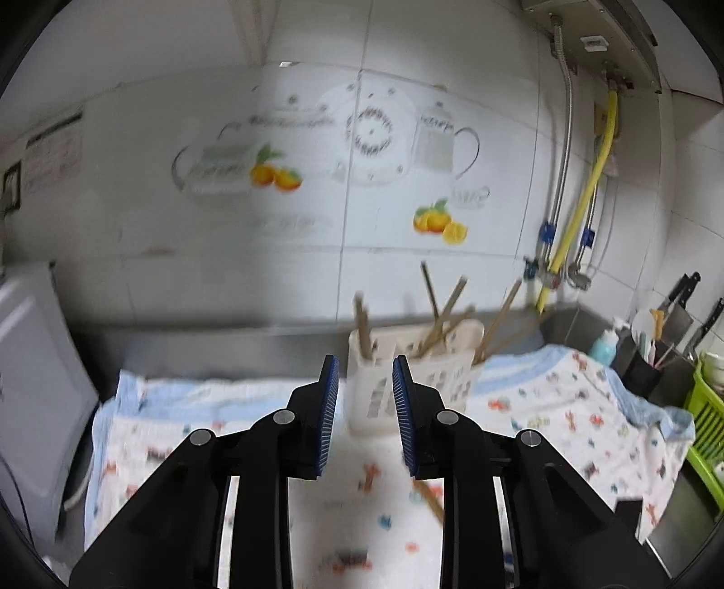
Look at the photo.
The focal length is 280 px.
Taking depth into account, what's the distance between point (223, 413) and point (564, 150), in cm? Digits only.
70.4

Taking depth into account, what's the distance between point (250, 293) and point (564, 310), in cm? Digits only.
68.4

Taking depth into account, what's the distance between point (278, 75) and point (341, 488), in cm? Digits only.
50.4

